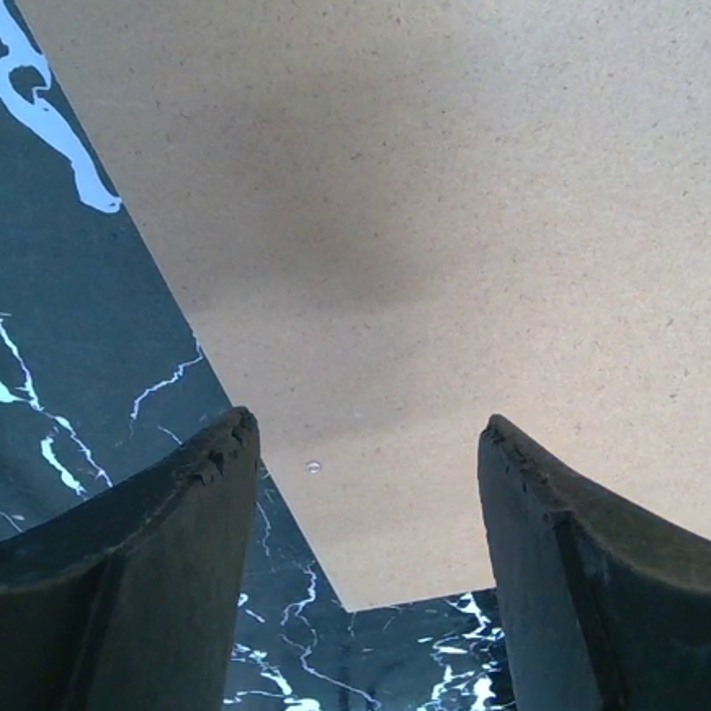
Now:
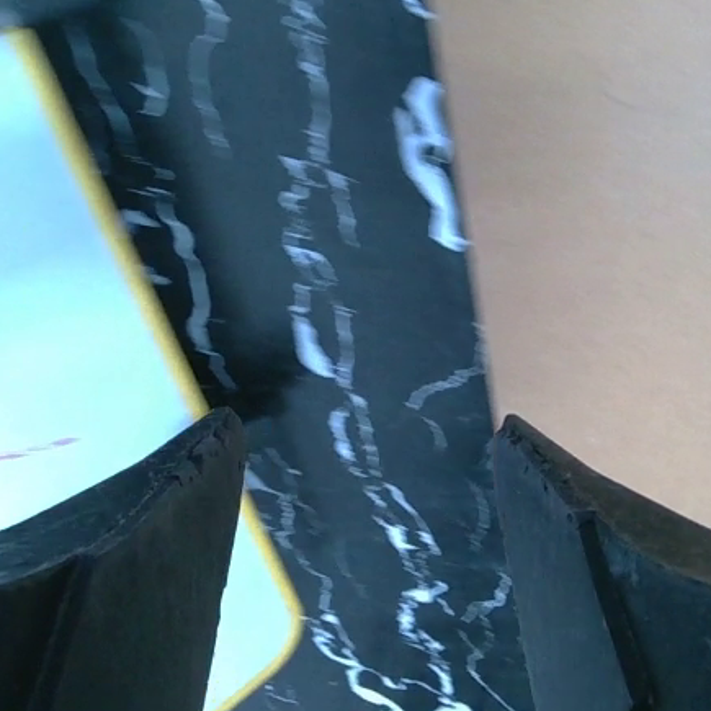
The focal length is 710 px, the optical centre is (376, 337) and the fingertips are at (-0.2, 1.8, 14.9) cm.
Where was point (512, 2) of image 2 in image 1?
out of view
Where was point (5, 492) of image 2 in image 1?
out of view
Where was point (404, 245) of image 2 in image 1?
[39, 217]
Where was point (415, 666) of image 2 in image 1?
[249, 677]
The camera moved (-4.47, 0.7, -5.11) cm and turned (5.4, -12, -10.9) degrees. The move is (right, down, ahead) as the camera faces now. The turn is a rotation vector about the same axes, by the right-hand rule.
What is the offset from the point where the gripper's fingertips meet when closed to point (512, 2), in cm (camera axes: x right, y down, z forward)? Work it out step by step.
In image 1: out of view, so can't triangulate
Estimated depth ≈ 17.7 cm
Right of the camera = (x − centre x) × depth / focal length = (512 − 376) × 17.7 / 710 = 3.4 cm
Down from the camera = (y − centre y) × depth / focal length = (2 − 337) × 17.7 / 710 = -8.4 cm
From the fingertips = (right, down, depth) − fingertips = (3.4, -8.4, 17.7) − (-0.2, 1.8, 14.9) = (3.6, -10.2, 2.8) cm
Between the fingers? no
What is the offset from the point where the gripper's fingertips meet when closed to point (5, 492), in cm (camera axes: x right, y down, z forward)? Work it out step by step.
In image 1: out of view, so can't triangulate
Estimated depth ≈ 21.7 cm
Right of the camera ≈ -11.5 cm
Down from the camera ≈ 4.8 cm
From the fingertips = (right, down, depth) − fingertips = (-11.5, 4.8, 21.7) − (-0.2, 1.8, 14.9) = (-11.3, 3.0, 6.8) cm
Between the fingers? no
